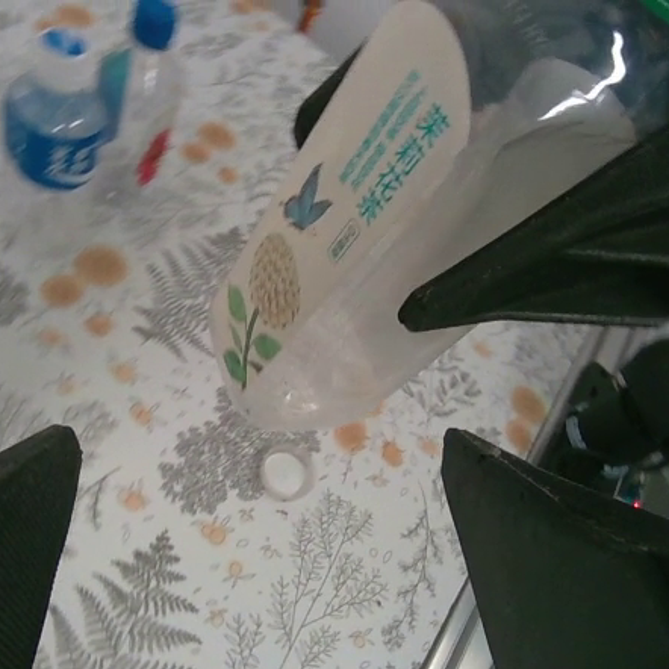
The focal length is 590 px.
Which side of the white cap near (x=285, y=474), right or left, should a spoon go if it must sit between the white cap near (x=285, y=474) and the blue-tinted bottle near (x=150, y=94) in the picture?
(1) left (2) right
(1) left
From the camera's view, which side of the blue-tinted bottle near (x=150, y=94), right or left, is farther from the gripper?
(1) left (2) right
(1) left
When rendering a z-buffer whose values increase with distance from the camera, which has the smaller value, the tea bottle near (x=336, y=258) or the white cap near (x=285, y=474)?
(1) the tea bottle (2) the white cap
(1) the tea bottle
Reading the image from its top edge downward, does the white cap near (x=285, y=474) come after the blue-tinted bottle near (x=150, y=94)?
(1) no (2) yes
(2) yes
